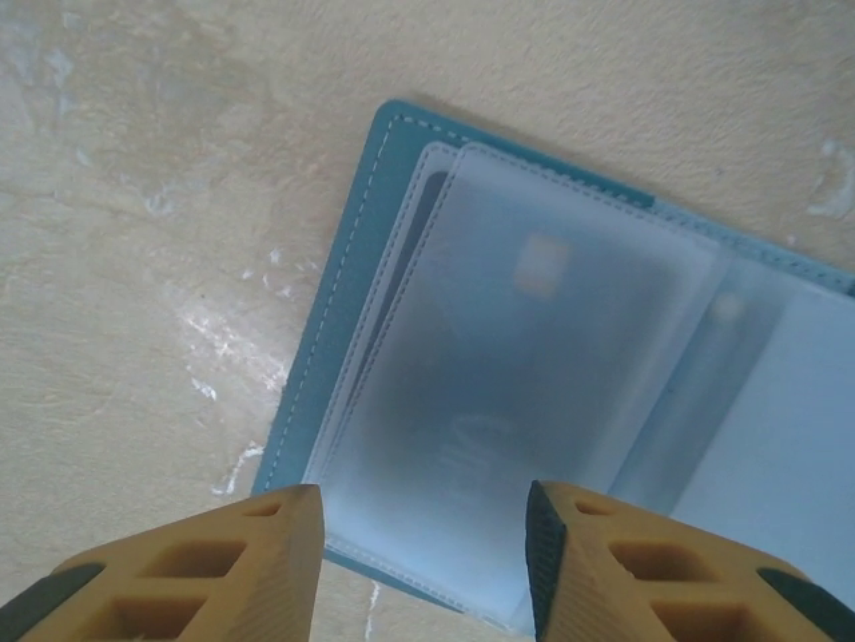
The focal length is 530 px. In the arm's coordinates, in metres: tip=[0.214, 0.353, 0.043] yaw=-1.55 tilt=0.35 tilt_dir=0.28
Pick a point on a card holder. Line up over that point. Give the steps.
Card holder: at (335, 323)
Spot straight below the gripper: (438, 457)
Gap right in the image: about -0.022 m
Gap up in the image: about 0.030 m
Image right, in the arm's axes = (cos(yaw), sin(yaw)) = (cos(-1.55), sin(-1.55)) = (0.021, -1.000)
Image up, in the arm's axes = (-sin(yaw), cos(yaw)) = (1.000, 0.021)
Move = gap right * image right + gap up * image up = -0.022 * (0.021, -1.000) + 0.030 * (1.000, 0.021) = (0.030, 0.023) m
Goal = tip + move = (0.214, 0.353) + (0.030, 0.023) = (0.244, 0.376) m
Length of the move = sqrt(0.030^2 + 0.023^2) = 0.038 m
Already lined up (within 0.02 m)? 0.038 >= 0.02, so no
